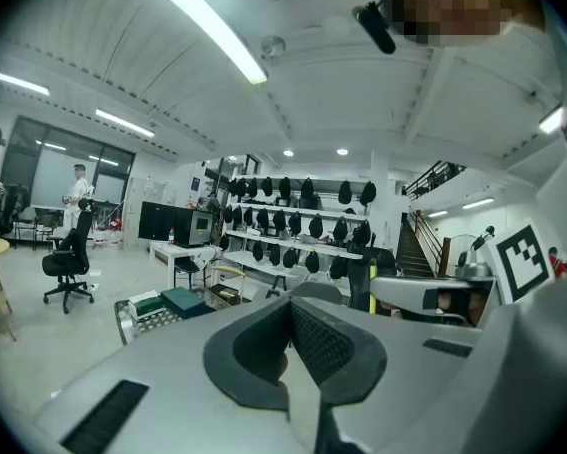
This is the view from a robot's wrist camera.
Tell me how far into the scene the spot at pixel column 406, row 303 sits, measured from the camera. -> 0.11 metres
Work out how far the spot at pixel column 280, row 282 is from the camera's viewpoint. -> 1.75 metres
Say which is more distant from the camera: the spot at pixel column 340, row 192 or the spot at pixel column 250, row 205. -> the spot at pixel column 250, row 205
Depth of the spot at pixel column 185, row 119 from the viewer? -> 2.16 metres
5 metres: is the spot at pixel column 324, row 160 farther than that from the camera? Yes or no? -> yes
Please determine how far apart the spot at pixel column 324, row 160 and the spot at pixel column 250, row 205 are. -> 6.29 metres
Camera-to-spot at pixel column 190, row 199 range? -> 4.69 metres
